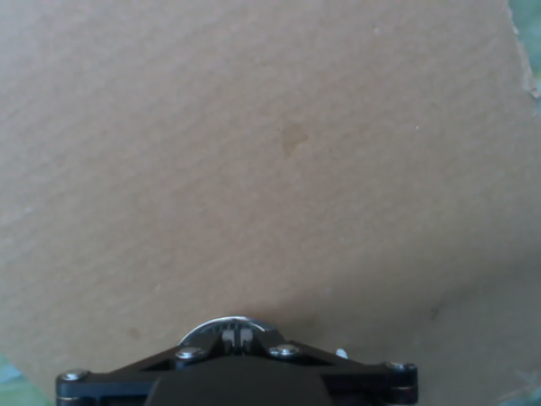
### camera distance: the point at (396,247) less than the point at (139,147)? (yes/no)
No.

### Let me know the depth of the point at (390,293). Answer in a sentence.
In camera coordinates, the point at (390,293) has a depth of 27.8 cm.

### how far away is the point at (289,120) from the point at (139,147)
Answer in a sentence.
The direct distance between the point at (139,147) and the point at (289,120) works out to 6.6 cm.

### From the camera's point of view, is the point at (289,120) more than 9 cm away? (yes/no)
Yes.

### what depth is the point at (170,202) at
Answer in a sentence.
In camera coordinates, the point at (170,202) has a depth of 23.1 cm.

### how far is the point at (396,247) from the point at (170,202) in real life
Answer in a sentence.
Between the point at (170,202) and the point at (396,247), the distance is 11.7 cm.

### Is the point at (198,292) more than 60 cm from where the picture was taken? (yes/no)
No.

